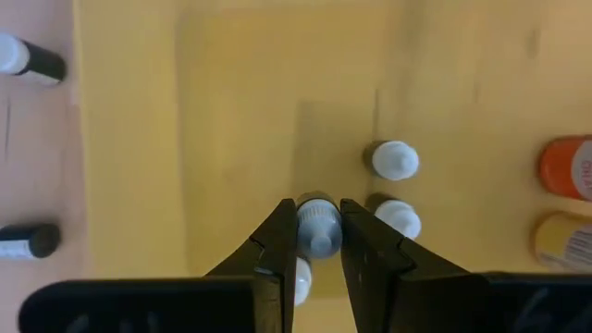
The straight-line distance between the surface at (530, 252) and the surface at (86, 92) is 10.6 in.
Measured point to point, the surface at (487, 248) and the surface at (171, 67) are 8.1 in apart.
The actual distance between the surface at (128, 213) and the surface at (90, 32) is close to 4.1 in.
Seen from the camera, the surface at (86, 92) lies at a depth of 6.7 in.
